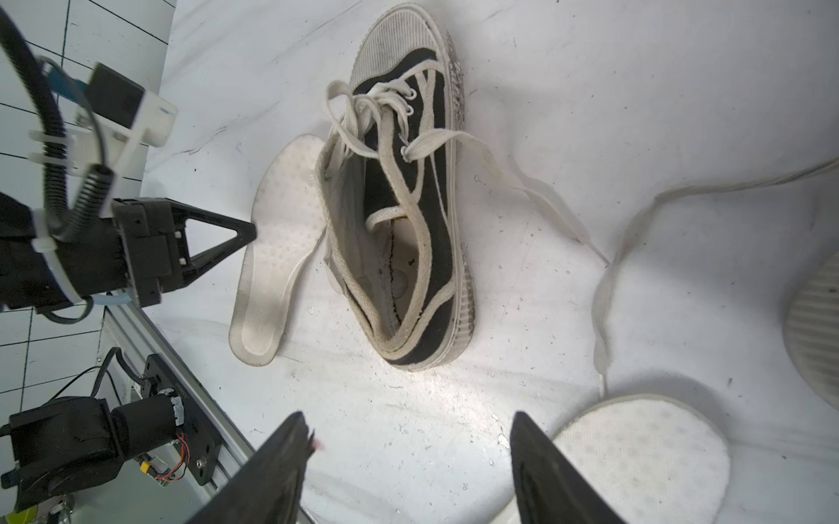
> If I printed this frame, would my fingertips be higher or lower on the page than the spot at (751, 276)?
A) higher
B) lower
B
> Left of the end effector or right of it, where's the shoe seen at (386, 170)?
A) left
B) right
A
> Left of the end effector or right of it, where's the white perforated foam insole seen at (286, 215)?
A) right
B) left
B
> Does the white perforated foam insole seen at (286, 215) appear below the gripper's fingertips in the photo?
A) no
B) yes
A
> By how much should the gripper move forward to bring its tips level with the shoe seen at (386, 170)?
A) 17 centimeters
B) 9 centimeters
B
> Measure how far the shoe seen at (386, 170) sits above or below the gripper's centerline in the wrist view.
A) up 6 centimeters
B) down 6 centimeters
A
